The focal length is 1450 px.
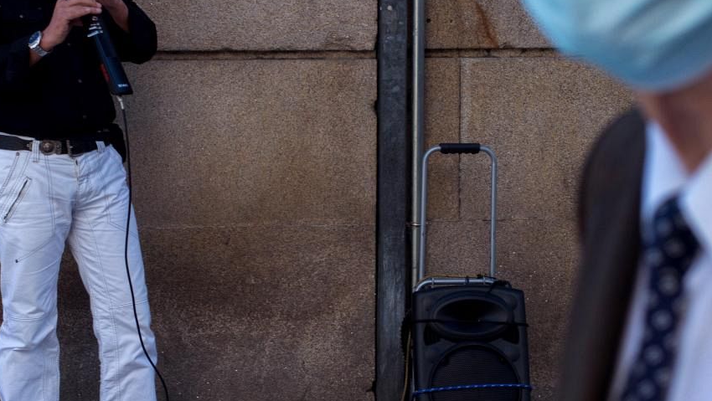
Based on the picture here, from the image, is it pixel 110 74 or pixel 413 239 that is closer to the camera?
pixel 110 74

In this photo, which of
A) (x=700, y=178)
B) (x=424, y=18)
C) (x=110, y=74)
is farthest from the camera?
(x=424, y=18)

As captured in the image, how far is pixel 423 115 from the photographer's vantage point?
6.11 metres

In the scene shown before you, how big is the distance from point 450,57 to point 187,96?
113 cm

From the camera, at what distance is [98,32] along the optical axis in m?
5.13

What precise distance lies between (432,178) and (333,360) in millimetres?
890

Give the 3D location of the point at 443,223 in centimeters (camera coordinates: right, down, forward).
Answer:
(38, 10, 621)

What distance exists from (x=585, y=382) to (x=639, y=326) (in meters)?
0.08

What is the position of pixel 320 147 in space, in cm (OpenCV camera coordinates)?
(-15, -23, 617)

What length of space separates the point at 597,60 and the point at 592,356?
29cm

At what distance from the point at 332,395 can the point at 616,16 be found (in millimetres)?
5056

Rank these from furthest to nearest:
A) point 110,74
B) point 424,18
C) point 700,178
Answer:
1. point 424,18
2. point 110,74
3. point 700,178

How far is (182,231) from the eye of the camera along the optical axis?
617 centimetres

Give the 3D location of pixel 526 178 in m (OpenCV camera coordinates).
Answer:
(0.74, -0.09, 6.22)

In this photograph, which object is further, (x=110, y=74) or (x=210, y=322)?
(x=210, y=322)

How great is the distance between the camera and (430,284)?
18.3ft

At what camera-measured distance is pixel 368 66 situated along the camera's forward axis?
6.12m

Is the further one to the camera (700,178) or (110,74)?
(110,74)

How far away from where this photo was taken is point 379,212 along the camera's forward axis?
6.20 meters

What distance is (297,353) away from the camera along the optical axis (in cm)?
625

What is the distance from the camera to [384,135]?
242 inches

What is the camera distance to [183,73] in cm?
611

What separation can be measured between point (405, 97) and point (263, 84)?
603 millimetres
